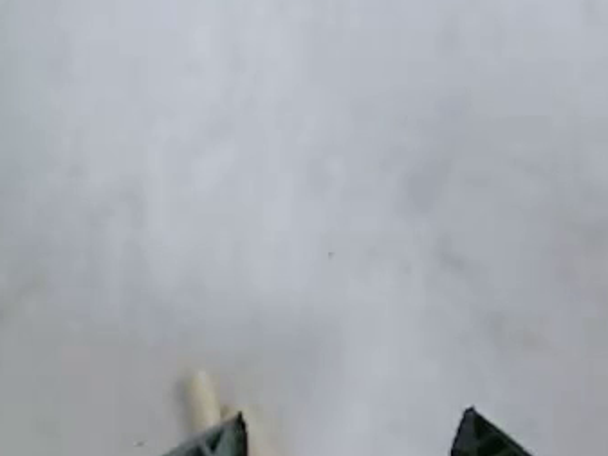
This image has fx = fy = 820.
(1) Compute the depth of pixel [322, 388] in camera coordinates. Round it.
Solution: Roughly 16 centimetres.
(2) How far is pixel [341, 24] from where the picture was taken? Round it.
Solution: Roughly 17 centimetres.
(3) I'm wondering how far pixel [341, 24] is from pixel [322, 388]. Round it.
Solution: Roughly 7 centimetres.
